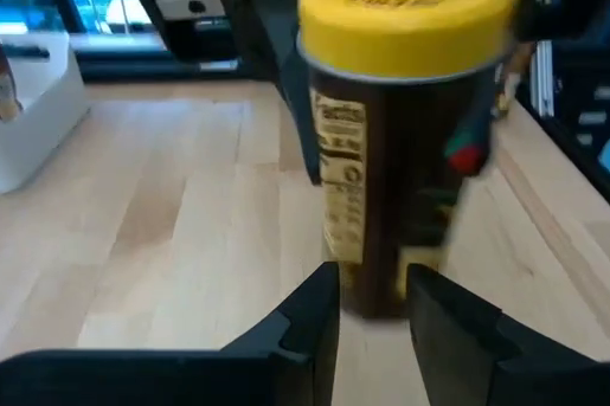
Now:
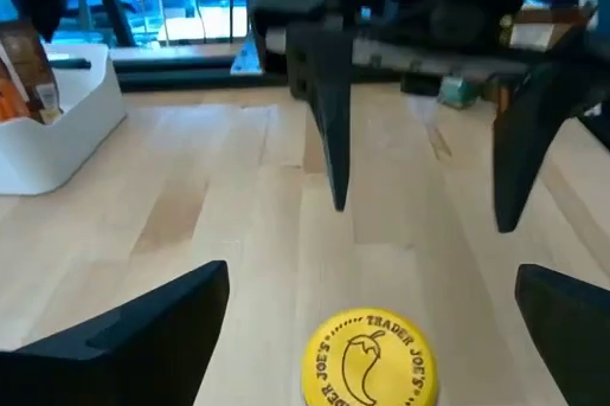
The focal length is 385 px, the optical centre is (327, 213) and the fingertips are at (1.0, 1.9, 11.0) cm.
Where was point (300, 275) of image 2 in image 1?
[282, 274]
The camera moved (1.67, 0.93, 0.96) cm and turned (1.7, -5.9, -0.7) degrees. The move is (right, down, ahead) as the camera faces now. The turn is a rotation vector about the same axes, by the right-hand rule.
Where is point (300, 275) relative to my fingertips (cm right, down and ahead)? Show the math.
Same point in image 1: (282, 274)
Lens distortion: small
Corrected for the turn = (282, 274) rotated by (-1.7, 5.9, 0.7) degrees = (321, 285)
Parallax in x = 321 - 300 = 21 px
Pixels from centre = 321 - 327 = -6 px
Depth = (focal length * move right - pixels from centre * move ahead) / parallax = (385 * 1.67 - (-6) * 0.96) / 21 = (642.95 - (-5.76)) / 21 = 648.71 / 21 = 30.9 cm
Right of the camera = (x - centre x) * depth / focal length = (300 - 327) * 30.9 / 385 = -2.2 cm
Down from the camera = (y - centre y) * depth / focal length = (275 - 213) * 30.9 / 385 = 5.0 cm
From the fingertips = (right, down, depth) - fingertips = (-2.2, 5.0, 30.9) - (1.0, 1.9, 11.0) = (-3.2, 3.1, 19.9) cm
Between the fingers? no
